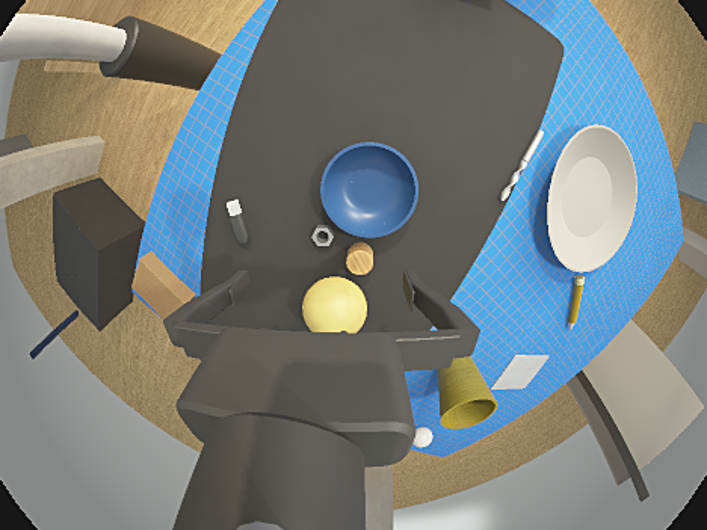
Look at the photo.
From where the picture was taken, the bowl at <369, 189> is about 23.8 cm away.
The distance from the camera to the box at <159, 286> is 28.0 cm.
The camera depth at the ball at <334, 305> is 23.3 cm.
Along the camera's viewing axis, the plug at <237, 222> is 25.1 cm out.
The distance of the bowl at <369, 189> from the ball at <334, 305> is about 11.4 cm.
A straight line from the cup at <463, 390> to the plug at <237, 222> would be 31.1 cm long.
